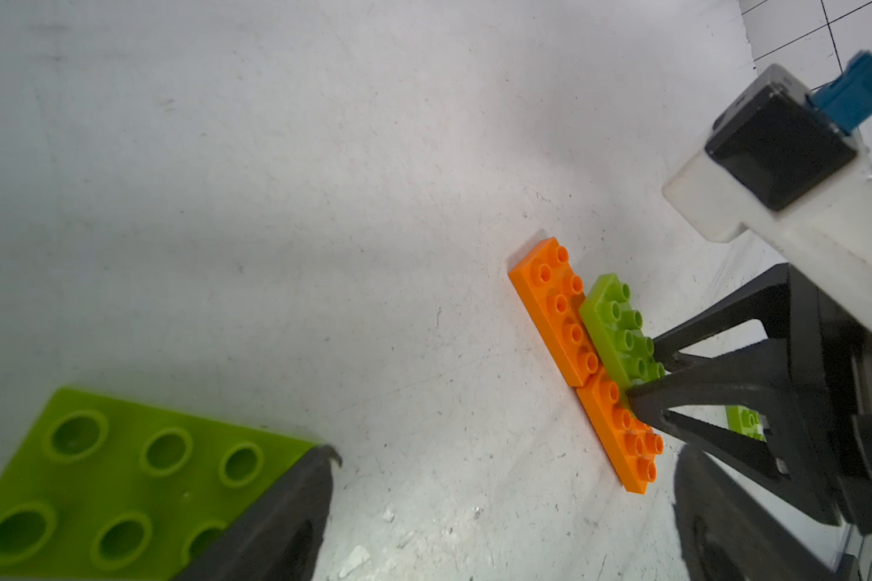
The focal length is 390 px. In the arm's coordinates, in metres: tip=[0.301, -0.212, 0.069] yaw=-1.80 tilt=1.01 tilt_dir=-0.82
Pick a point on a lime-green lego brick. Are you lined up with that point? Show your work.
Lime-green lego brick: at (127, 481)
Spot straight below the gripper: (381, 435)
Offset right in the picture ≈ -0.064 m
Offset up in the picture ≈ -0.002 m
Picture right, in the arm's axes = (cos(yaw), sin(yaw)) = (cos(-1.80), sin(-1.80)) = (-0.227, -0.974)
Picture up, in the arm's axes = (-sin(yaw), cos(yaw)) = (0.974, -0.227)
Move = offset right * picture right + offset up * picture up = -0.064 * (-0.227, -0.974) + (-0.002) * (0.974, -0.227) = (0.013, 0.063) m
Target = tip + move = (0.301, -0.212) + (0.013, 0.063) = (0.314, -0.149) m
Length of the move = sqrt(0.013^2 + 0.063^2) = 0.064 m
Lined up (within 0.02 m)? 0.064 >= 0.02, so no
